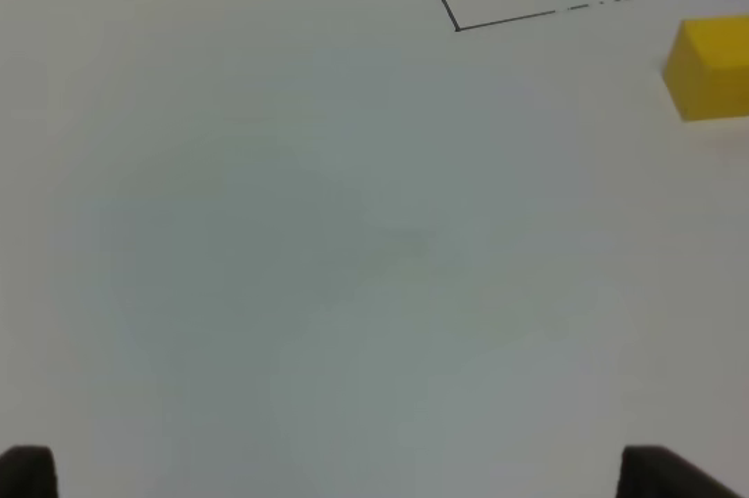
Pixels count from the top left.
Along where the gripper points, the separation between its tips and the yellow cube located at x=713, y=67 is 368 millimeters.
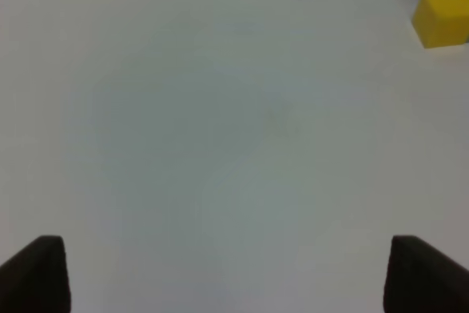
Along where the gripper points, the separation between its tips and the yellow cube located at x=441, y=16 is 370 millimeters.
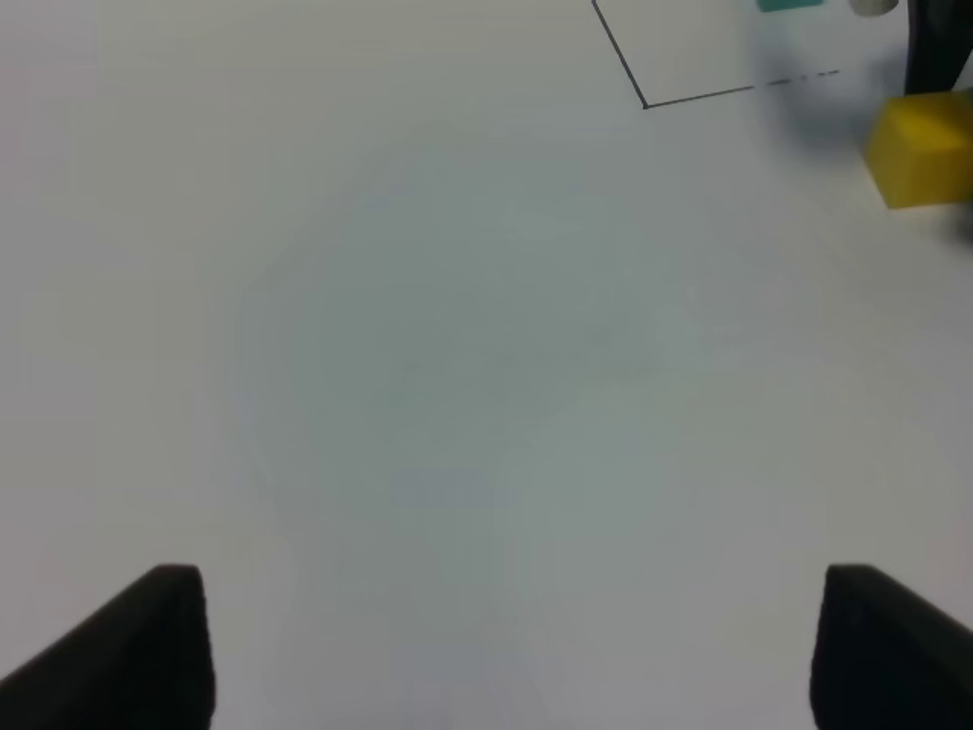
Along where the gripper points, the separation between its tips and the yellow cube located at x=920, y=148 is 370 millimeters.
